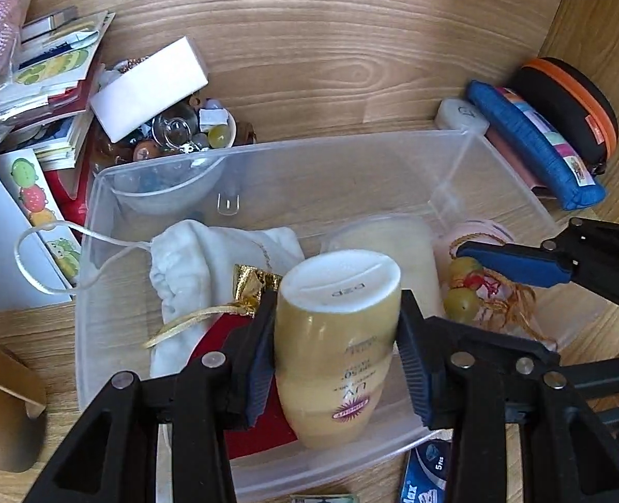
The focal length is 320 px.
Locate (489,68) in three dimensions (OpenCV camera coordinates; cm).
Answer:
(22.0, -22.3, 29.9)

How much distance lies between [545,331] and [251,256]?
22.5cm

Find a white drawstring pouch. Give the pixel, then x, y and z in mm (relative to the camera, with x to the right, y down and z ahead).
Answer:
(200, 256), at (-51, 3, 142)

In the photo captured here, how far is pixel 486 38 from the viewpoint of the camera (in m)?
0.261

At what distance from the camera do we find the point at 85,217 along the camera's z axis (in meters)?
0.158

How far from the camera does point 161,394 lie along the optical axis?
2.81 inches

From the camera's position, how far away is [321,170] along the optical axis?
7.55 inches

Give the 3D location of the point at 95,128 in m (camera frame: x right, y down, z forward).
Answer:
(-0.139, -0.073, 0.159)

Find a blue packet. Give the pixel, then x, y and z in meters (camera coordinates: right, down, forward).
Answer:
(425, 479), at (0.059, 0.128, 0.133)

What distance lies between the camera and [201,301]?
0.126 meters

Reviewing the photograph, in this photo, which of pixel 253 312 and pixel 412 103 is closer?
pixel 253 312

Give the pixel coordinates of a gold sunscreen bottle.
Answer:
[334, 350]

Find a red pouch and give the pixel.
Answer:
(215, 340)

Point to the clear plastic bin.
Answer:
(489, 154)

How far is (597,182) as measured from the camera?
25.6 cm

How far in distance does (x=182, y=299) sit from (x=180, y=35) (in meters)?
0.191

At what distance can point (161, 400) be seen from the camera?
0.070 metres

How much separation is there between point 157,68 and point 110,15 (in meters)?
0.079

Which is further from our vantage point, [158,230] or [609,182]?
[609,182]

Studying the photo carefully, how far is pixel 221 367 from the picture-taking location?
76 mm

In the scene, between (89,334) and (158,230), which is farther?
(158,230)

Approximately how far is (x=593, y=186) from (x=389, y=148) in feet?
0.885
